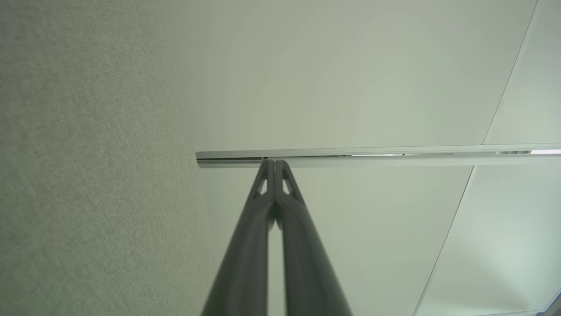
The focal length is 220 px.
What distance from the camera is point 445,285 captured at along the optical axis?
41.76 inches

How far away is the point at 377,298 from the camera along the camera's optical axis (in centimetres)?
109.2

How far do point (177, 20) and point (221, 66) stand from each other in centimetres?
16.2

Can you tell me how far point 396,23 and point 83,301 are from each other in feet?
2.62

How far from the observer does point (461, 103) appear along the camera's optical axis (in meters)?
0.68

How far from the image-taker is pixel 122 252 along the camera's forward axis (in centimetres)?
20.3

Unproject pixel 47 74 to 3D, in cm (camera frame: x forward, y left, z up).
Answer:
(14.1, 16.2, 5.3)

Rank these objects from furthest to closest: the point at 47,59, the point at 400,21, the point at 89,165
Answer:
the point at 400,21
the point at 89,165
the point at 47,59

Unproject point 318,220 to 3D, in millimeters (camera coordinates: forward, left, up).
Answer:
(849, -153, -279)

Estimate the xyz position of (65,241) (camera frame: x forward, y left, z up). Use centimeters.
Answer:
(14.9, 15.7, -6.6)

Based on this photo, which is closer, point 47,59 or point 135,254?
point 47,59

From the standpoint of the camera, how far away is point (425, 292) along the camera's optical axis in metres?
1.08

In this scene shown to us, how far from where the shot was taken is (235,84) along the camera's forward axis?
2.121 ft

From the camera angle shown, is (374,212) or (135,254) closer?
(135,254)

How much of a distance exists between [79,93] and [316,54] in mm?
571

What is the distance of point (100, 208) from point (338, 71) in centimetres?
63.1

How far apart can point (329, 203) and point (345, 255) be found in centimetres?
30.5

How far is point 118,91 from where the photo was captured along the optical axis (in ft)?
0.69

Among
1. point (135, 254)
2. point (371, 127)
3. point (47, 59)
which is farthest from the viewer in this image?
point (371, 127)

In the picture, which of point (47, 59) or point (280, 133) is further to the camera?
point (280, 133)

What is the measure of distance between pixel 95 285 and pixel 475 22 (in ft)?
3.13

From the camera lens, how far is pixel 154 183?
0.861ft

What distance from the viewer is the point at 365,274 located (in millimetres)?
1012
